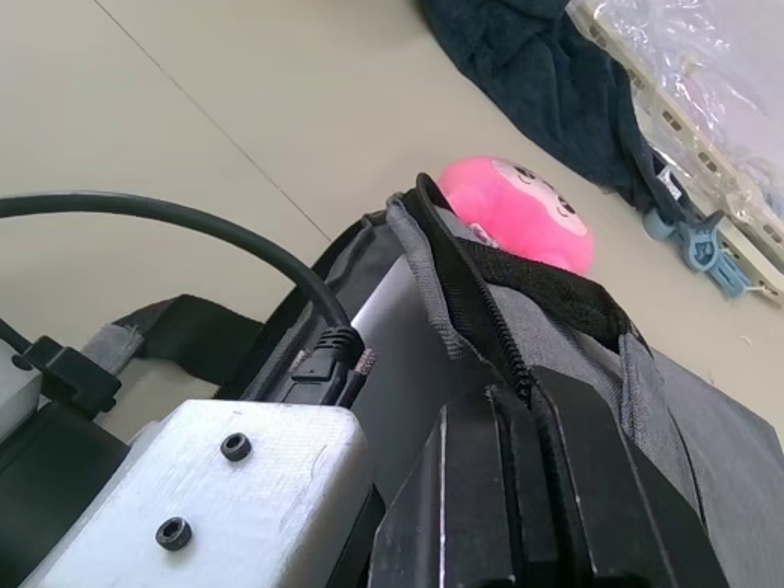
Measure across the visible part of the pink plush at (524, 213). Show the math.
Physical span ≈ 9.5 cm
Opposite edges: (443, 173), (593, 248)
Span in the image = √((593 - 443)² + (248 - 173)²) = 168 px
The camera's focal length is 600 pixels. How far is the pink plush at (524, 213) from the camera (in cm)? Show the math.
Depth = focal length × physical span / span in the image = 600 × 9.5 / 168 = 33.9 cm
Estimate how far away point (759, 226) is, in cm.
50.4
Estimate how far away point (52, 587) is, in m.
0.101
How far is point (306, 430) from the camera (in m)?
0.112
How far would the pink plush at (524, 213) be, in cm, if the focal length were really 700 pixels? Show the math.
Depth = focal length × physical span / span in the image = 700 × 9.5 / 168 = 39.6 cm
